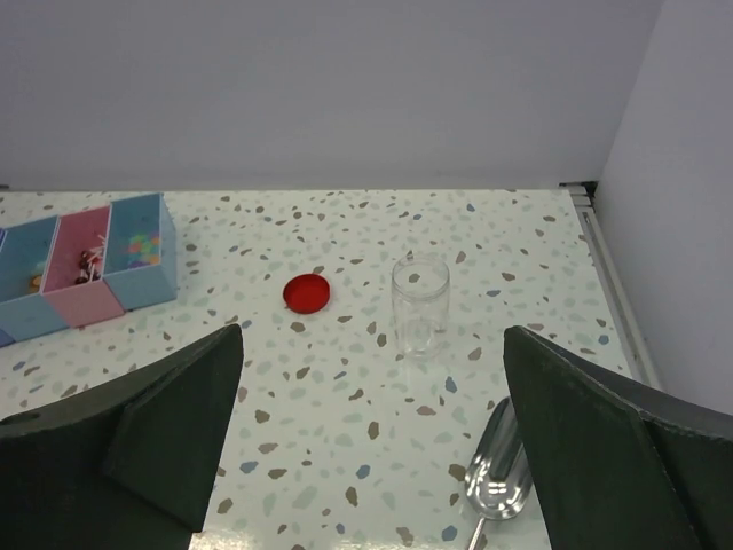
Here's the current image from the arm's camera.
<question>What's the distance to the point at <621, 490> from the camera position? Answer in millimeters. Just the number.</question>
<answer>78</answer>
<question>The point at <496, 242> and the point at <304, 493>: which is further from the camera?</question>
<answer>point at <496, 242></answer>
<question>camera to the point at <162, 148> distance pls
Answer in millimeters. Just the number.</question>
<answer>794</answer>
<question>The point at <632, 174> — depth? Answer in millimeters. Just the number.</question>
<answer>641</answer>
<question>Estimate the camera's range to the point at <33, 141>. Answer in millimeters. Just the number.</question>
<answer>807</answer>
